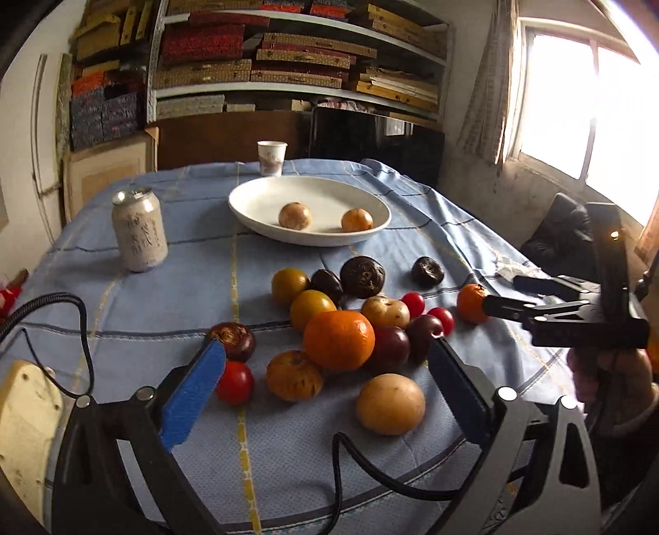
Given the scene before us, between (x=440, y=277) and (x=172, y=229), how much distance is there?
1.260 ft

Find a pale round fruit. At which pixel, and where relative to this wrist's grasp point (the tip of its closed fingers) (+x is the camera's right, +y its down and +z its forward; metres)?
[390,404], offset (0.039, 0.046, 0.004)

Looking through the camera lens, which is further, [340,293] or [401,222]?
[401,222]

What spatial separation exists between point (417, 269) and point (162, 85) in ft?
4.832

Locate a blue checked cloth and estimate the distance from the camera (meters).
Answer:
(198, 231), 0.336 meters

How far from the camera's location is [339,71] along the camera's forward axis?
1181 mm

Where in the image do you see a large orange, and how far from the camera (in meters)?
(339, 340), 0.151 meters

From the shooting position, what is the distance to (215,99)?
1053 millimetres

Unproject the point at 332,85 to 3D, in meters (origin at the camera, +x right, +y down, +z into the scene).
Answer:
(0.037, -1.074, 1.182)

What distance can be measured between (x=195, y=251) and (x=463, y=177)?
5.783 feet

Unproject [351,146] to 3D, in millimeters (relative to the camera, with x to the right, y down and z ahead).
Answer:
(148, -721, 1333)

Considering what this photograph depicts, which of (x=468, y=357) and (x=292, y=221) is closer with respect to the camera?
(x=468, y=357)

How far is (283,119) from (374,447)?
1466 mm

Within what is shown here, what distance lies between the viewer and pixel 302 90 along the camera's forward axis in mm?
1160

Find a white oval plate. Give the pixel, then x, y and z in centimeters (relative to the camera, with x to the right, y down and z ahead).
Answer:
[264,194], at (-11.0, -13.8, 43.0)

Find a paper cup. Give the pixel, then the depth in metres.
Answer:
(271, 159), 0.555 metres

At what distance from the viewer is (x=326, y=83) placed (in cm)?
116.8

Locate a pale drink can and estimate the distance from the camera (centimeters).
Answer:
(139, 231), 21.9 centimeters

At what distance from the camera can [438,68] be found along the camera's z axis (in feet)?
4.256

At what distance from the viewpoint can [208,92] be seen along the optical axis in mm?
1030

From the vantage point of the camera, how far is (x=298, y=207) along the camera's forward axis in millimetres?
330

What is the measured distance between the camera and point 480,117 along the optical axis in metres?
1.164

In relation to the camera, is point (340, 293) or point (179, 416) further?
point (340, 293)
